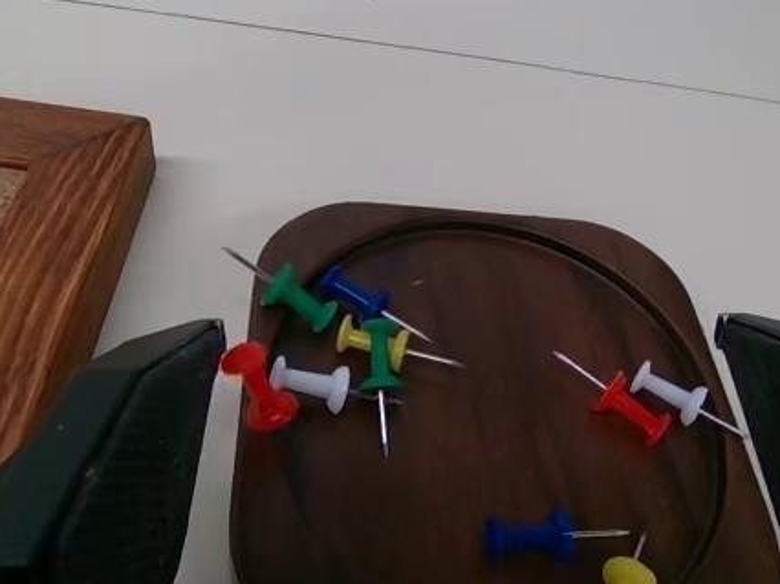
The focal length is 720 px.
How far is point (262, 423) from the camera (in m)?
0.134
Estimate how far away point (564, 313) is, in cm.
17.2
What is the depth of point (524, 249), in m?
0.181
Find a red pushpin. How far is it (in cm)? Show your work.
Position in the image: (271, 409)
Opposite edges: (238, 345), (279, 427)
Apparent size = √((279 - 238)² + (427 - 345)²) = 92 px
Actual size ≈ 1.7 cm
Depth = focal length × actual size / apparent size = 720 × 1.7 / 92 = 13.3 cm
